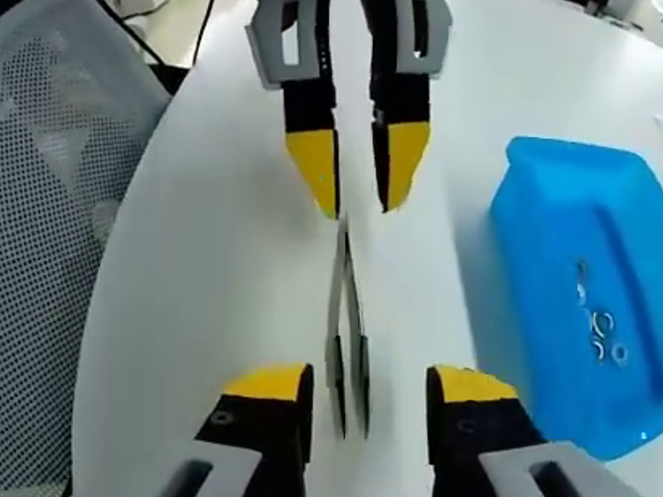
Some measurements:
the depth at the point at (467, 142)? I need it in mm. approx. 231 mm
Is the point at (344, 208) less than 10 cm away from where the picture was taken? no
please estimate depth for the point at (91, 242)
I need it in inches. approx. 8.3 in
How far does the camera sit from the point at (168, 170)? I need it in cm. approx. 21.8 cm
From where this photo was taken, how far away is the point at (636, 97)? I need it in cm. approx. 29.5 cm
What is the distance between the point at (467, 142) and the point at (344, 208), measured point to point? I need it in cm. approx. 11.2 cm
